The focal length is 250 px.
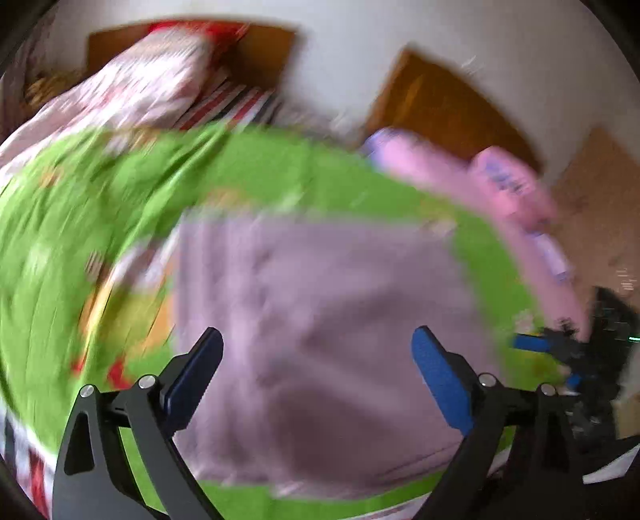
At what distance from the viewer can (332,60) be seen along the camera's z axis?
1081mm

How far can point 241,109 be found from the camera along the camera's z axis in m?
0.91

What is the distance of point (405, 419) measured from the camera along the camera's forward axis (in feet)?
0.43

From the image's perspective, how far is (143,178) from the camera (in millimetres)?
237

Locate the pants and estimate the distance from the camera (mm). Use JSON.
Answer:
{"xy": [328, 320], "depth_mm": 158}

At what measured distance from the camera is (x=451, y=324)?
199 mm

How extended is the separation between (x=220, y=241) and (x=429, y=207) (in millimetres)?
434

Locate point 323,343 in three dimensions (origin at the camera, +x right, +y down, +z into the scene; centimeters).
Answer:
(0.3, 5.0, 14.7)

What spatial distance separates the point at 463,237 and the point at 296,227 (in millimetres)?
405

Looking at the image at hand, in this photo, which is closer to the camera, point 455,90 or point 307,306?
point 307,306

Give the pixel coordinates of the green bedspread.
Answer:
(80,208)

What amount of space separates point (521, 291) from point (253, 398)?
0.58 m

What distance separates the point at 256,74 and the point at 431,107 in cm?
106.8

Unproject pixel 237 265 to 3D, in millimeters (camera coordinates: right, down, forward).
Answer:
(-55, 2, 159)

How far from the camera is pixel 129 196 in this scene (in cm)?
21.4

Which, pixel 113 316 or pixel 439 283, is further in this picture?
pixel 439 283

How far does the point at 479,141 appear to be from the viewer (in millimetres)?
1342

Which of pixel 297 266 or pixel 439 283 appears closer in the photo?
pixel 297 266

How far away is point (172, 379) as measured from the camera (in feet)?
0.21
